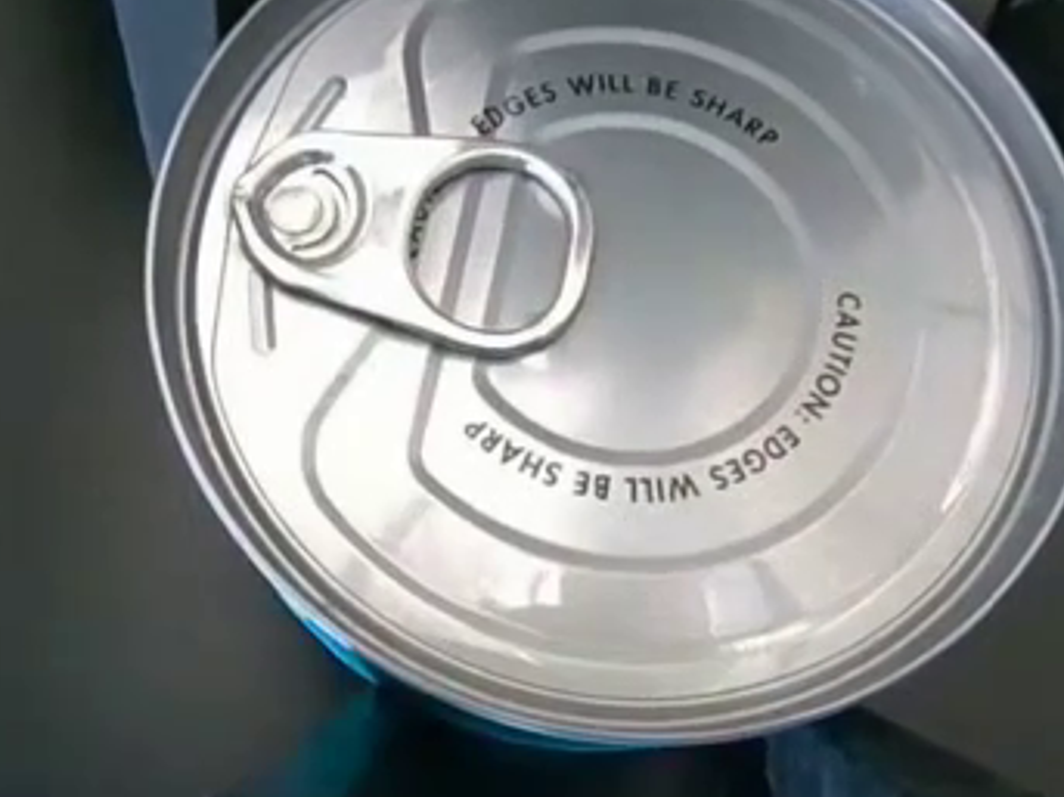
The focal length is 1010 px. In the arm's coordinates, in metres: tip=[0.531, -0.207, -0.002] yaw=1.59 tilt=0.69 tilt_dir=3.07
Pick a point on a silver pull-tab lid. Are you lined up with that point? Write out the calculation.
Silver pull-tab lid: at (625, 345)
Where the gripper would land, going straight down: (597, 717)
Offset right in the image ≈ -0.002 m
Offset up in the image ≈ 0.026 m
Image right, in the arm's axes = (cos(yaw), sin(yaw)) = (cos(1.59), sin(1.59)) = (-0.019, 1.000)
Image up, in the arm's axes = (-sin(yaw), cos(yaw)) = (-1.000, -0.019)
Move = offset right · image right + offset up · image up = -0.002 · (-0.019, 1.000) + 0.026 · (-1.000, -0.019) = (-0.026, -0.002) m
New position = tip + move = (0.531, -0.207) + (-0.026, -0.002) = (0.505, -0.209) m
Distance to move = √((-0.026)² + (-0.002)²) = 0.026 m
Lined up (within 0.02 m)? 0.026 ≥ 0.02, so no
